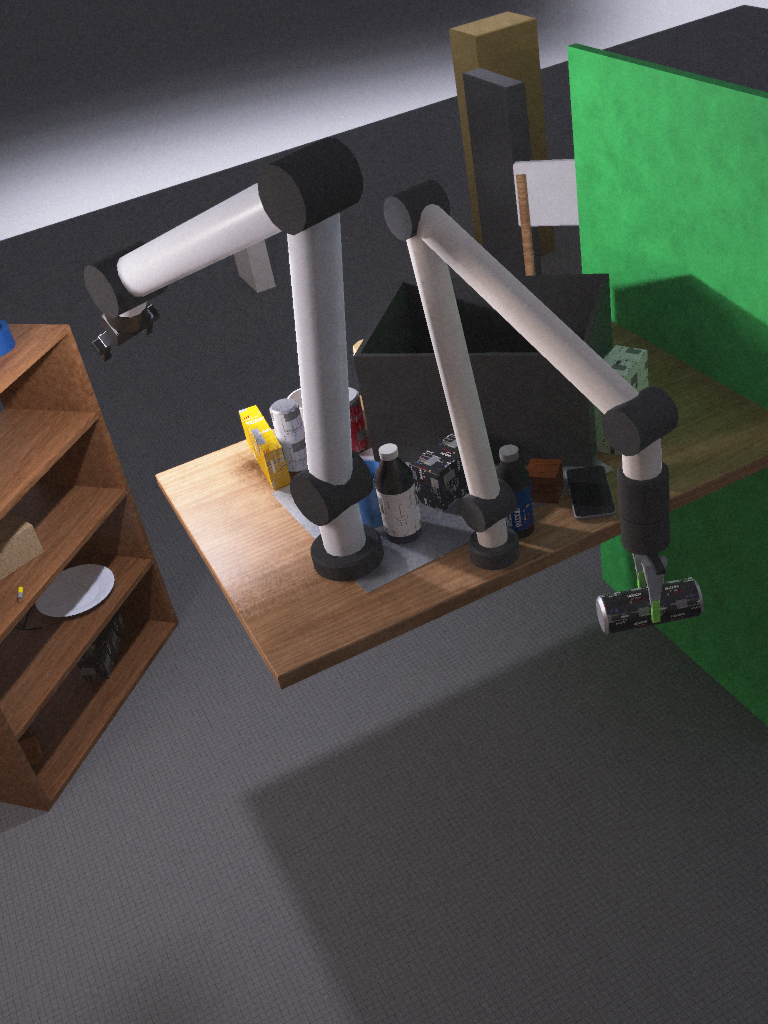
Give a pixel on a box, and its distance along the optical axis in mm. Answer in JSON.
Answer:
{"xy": [440, 475], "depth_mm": 1842}

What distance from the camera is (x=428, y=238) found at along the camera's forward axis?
1.45 metres

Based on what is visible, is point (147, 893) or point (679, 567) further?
point (679, 567)

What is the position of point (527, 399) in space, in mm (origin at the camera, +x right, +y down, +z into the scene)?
(242, -190, 1868)

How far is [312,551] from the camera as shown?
1794 mm

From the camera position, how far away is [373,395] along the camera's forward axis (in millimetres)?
1953

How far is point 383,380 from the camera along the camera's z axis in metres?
1.93

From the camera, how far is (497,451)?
1950mm

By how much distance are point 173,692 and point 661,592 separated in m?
1.63

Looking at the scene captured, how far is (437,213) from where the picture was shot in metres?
1.45

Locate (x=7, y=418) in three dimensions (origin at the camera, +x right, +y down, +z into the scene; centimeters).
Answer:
(-90.2, -22.4, 265.1)

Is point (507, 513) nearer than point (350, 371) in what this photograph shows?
Yes

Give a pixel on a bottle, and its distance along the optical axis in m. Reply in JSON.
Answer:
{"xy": [397, 497], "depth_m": 1.771}

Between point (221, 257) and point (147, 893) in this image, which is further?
point (147, 893)

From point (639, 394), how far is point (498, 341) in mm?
860

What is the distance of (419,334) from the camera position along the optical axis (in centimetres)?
219.0

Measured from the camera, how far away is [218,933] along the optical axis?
220.2 cm

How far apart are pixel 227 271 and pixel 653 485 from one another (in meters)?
3.89

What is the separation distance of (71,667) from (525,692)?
106.1 centimetres
